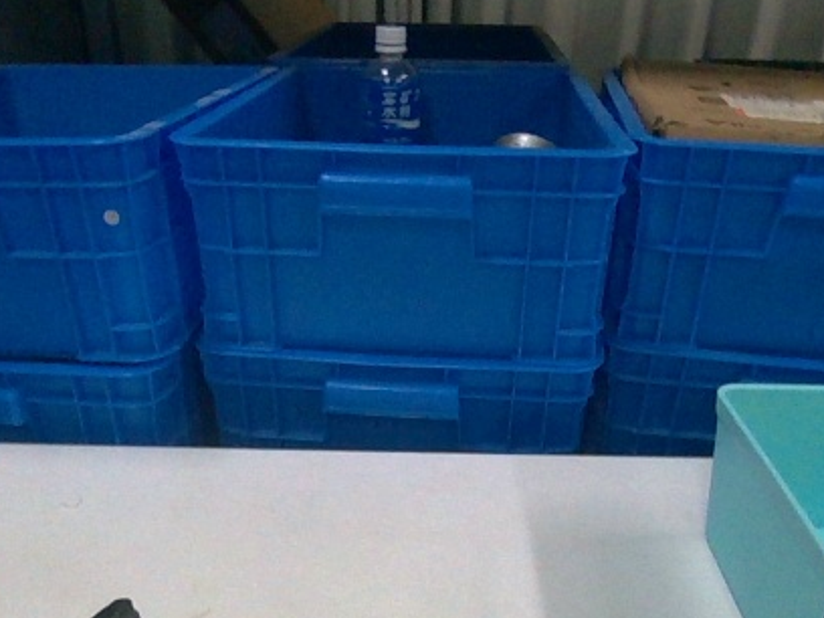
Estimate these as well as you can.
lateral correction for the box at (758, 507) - right
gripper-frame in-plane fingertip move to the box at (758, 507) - right by 16.9 cm, then down by 17.5 cm
